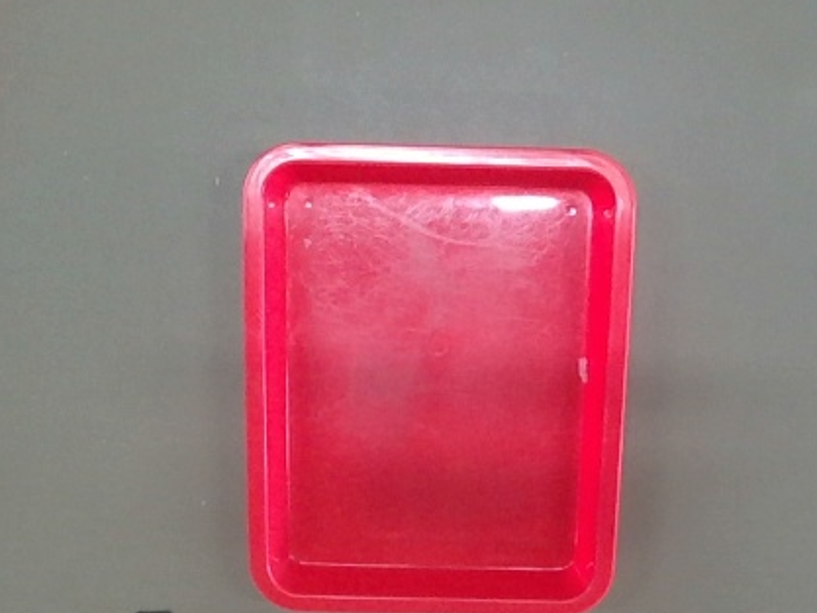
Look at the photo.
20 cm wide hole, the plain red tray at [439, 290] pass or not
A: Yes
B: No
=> B
